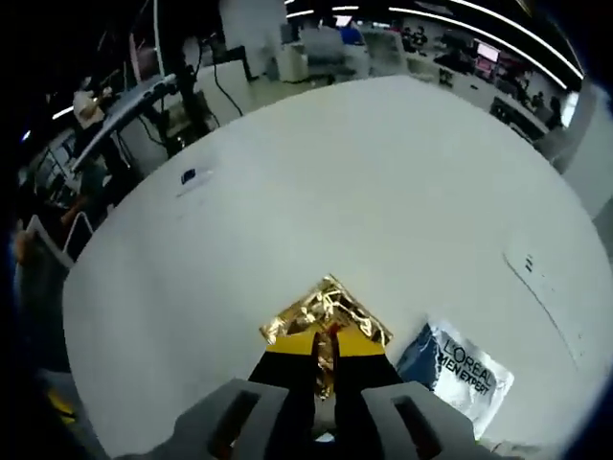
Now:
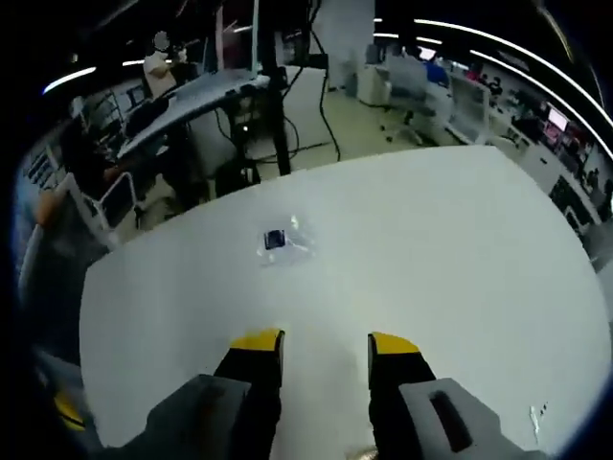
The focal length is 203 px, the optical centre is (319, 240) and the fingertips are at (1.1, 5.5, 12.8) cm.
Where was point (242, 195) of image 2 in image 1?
[167, 164]
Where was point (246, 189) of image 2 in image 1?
[169, 160]
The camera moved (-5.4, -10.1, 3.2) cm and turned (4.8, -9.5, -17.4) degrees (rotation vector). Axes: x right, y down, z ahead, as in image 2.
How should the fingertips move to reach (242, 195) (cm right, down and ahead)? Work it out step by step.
Same point in image 1: (167, 164)
Lens distortion: too large to triangulate
Estimated depth ≈ 25.8 cm
Right of the camera ≈ -10.5 cm
Down from the camera ≈ -6.1 cm
From the fingertips = (right, down, depth) − fingertips = (-10.5, -6.1, 25.8) − (1.1, 5.5, 12.8) = (-11.6, -11.6, 13.0) cm
Between the fingers? no
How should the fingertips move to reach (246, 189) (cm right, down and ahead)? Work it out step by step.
Same point in image 1: (169, 160)
Lens distortion: too large to triangulate
Estimated depth ≈ 26.6 cm
Right of the camera ≈ -10.3 cm
Down from the camera ≈ -7.2 cm
From the fingertips = (right, down, depth) − fingertips = (-10.3, -7.2, 26.6) − (1.1, 5.5, 12.8) = (-11.4, -12.7, 13.8) cm
Between the fingers? no
